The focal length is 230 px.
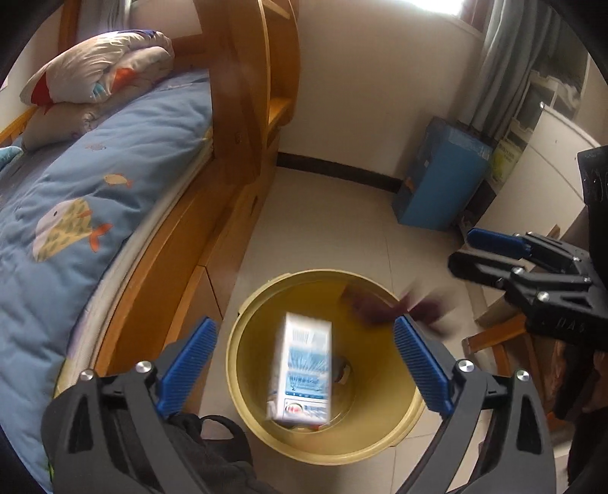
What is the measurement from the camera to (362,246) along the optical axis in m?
0.792

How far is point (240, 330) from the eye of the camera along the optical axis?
0.932ft

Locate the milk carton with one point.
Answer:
(301, 374)

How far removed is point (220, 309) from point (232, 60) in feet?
1.627

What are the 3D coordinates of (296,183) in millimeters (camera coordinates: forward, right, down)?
(964, -36, -300)

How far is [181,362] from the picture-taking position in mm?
73

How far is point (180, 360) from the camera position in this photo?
7.4cm

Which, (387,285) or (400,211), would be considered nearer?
(387,285)

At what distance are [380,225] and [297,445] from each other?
804 mm

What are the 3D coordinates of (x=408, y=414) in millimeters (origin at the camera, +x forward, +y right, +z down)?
(234, 137, 212)

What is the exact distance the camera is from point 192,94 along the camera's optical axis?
15.50 inches

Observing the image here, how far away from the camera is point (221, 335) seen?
52.6 centimetres

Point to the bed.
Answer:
(94, 189)

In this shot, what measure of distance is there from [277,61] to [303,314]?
69.0 cm

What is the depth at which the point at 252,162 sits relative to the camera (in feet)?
1.327

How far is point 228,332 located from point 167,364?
1.663ft

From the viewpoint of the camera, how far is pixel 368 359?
44.1 centimetres

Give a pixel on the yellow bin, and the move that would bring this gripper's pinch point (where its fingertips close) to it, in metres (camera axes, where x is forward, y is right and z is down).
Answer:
[380, 437], offset (0.093, 0.098, 0.204)

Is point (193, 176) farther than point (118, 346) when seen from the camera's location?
Yes

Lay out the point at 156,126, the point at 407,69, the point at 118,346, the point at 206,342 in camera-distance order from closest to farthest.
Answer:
1. the point at 206,342
2. the point at 118,346
3. the point at 156,126
4. the point at 407,69
